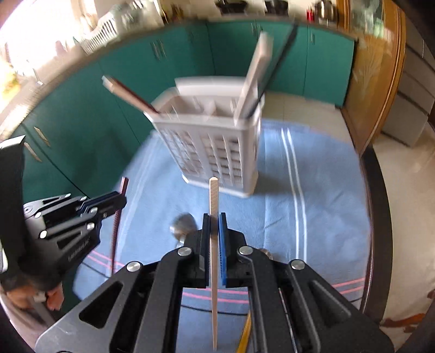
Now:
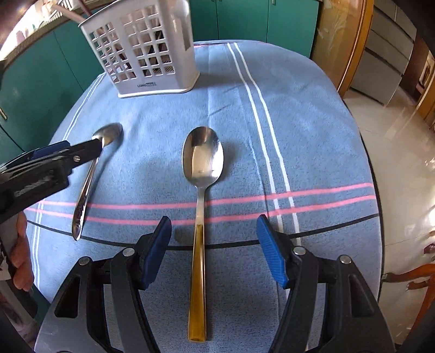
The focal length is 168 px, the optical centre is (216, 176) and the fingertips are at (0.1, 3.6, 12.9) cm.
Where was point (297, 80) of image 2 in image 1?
[334, 188]
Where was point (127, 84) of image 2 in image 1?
[195, 175]
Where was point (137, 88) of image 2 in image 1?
[205, 181]
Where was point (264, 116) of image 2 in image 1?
[302, 232]
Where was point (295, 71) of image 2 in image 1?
[335, 178]
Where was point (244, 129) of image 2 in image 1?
[287, 243]
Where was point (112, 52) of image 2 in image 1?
[184, 150]
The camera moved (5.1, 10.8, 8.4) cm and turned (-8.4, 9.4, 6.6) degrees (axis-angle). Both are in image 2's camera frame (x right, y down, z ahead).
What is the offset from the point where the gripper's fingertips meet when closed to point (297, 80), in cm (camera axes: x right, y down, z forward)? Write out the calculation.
In image 1: (334, 188)
Lens distortion: too large to triangulate
Estimated depth ≈ 20.8 cm
Right of the camera ≈ 12.7 cm
Down from the camera ≈ -15.1 cm
Offset = (right, down, depth) - fingertips = (12.7, -15.1, 20.8) - (0.1, 3.6, 12.9) = (12.6, -18.7, 7.9) cm
Would closing now pinch that exact spot? no
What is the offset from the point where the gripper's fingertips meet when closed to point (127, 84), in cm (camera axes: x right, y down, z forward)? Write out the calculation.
In image 1: (195, 175)
Lens distortion: too large to triangulate
Estimated depth ≈ 20.2 cm
Right of the camera ≈ -13.7 cm
Down from the camera ≈ -14.2 cm
Offset = (right, down, depth) - fingertips = (-13.7, -14.2, 20.2) - (0.1, 3.6, 12.9) = (-13.8, -17.8, 7.3) cm
Would closing now pinch that exact spot? no
